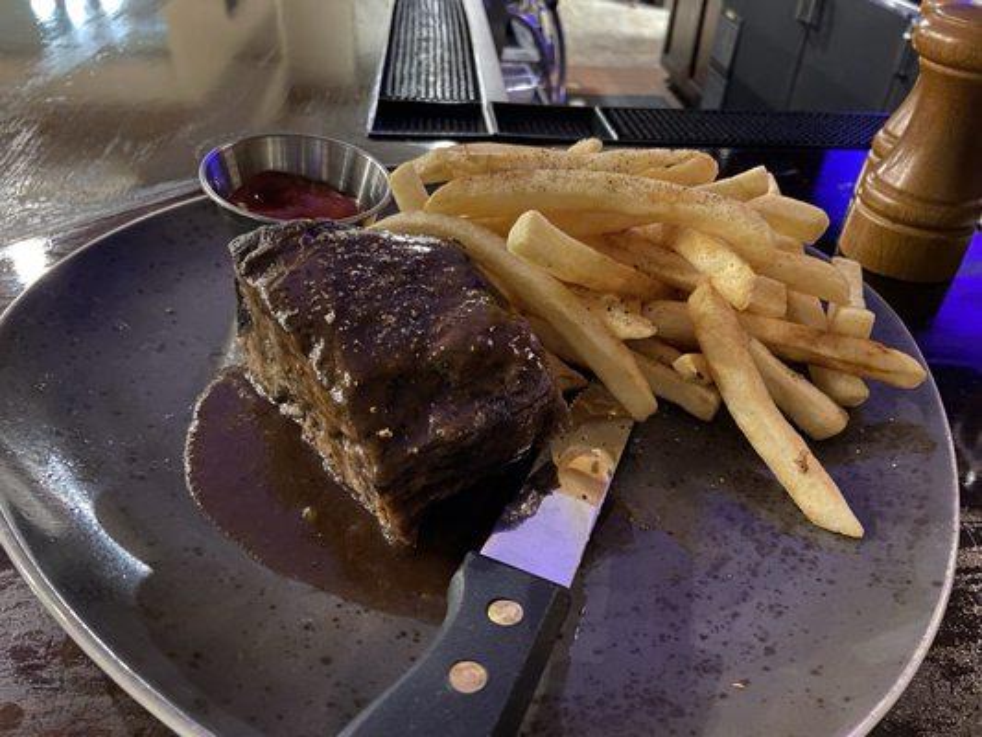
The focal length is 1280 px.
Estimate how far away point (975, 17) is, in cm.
40.8
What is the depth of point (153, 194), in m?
0.474
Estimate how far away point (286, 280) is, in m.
0.339
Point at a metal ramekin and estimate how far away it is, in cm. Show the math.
Location: (301, 163)
Endpoints: (199, 164), (387, 177)
Apparent span = √((387 − 199)² + (177 − 164)²) = 188 px
Actual span ≈ 6.5 cm
Depth = focal length × actual span ÷ apparent span = 1280 × 6.5 ÷ 188 = 44.3 cm
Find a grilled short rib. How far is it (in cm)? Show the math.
Location: (389, 362)
Endpoints: (242, 236), (514, 457)
Apparent span = √((514 − 242)² + (457 − 236)²) = 350 px
Actual span ≈ 9.0 cm
Depth = focal length × actual span ÷ apparent span = 1280 × 9.0 ÷ 350 = 32.9 cm
